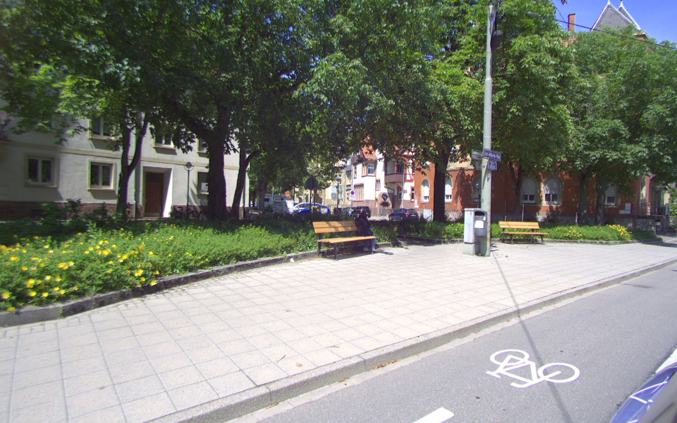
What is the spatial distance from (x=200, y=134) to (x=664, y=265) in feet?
48.7

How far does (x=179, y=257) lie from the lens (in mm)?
6073

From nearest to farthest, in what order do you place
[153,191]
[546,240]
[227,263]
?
[227,263]
[546,240]
[153,191]

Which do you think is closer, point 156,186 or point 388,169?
point 156,186

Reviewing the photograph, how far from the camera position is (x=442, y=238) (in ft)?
44.4

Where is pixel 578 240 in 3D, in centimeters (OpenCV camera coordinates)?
(1037, 121, 1606)

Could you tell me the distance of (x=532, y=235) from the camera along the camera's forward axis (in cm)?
1580

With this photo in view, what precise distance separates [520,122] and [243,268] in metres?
13.7

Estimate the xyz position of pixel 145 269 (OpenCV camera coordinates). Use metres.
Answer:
(-2.77, 0.81, 5.38)

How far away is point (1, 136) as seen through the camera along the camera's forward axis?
19.3 metres

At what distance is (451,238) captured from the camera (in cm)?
1378

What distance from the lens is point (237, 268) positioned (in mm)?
6836

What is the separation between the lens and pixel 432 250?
36.3 feet

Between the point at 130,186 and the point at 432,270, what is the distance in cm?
2295

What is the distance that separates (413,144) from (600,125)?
10108mm

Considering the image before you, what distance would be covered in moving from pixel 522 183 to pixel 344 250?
1234 inches

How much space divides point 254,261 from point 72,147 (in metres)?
20.9

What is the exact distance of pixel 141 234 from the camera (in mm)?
7363

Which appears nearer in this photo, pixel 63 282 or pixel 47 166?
pixel 63 282

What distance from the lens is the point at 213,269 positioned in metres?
6.35

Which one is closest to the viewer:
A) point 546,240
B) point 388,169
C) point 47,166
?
point 546,240

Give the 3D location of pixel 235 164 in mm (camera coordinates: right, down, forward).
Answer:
(-8062, -3535, 29376)
